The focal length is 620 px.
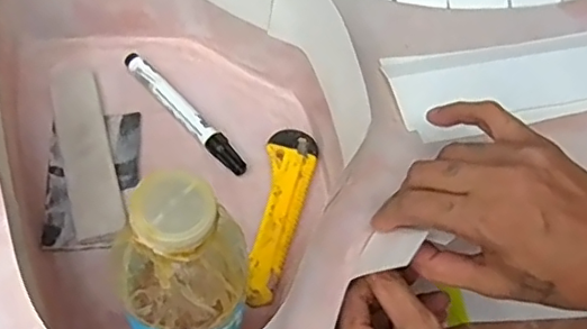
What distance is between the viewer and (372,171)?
409 millimetres

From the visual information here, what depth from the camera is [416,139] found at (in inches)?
16.76

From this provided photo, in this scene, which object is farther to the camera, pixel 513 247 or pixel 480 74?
pixel 480 74

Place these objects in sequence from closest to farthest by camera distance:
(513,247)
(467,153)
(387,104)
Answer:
(513,247)
(467,153)
(387,104)

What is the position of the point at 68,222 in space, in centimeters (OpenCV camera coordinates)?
(-16.4, 4.3, 44.4)

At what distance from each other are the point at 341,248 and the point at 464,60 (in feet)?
0.571

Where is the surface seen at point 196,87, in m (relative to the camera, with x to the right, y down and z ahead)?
(-0.084, -0.067, 0.537)

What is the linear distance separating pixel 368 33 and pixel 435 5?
0.071 meters

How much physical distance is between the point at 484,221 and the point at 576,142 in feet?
0.557

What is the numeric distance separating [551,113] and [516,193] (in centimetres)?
16.8

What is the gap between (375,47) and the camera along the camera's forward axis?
464 mm

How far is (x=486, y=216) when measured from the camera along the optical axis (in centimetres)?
31.3

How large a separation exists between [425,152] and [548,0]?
0.633 ft

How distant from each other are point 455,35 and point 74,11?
0.305 meters

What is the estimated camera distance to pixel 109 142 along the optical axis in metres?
0.478

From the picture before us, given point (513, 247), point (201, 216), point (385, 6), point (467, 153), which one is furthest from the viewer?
point (385, 6)

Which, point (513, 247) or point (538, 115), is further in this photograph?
point (538, 115)

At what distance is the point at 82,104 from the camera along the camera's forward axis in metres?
0.486

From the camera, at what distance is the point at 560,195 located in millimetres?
316

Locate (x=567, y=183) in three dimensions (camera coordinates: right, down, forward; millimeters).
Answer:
(136, 10, 321)

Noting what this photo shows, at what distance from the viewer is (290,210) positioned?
0.462 metres

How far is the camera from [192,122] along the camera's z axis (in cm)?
49.3

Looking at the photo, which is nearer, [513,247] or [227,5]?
[513,247]
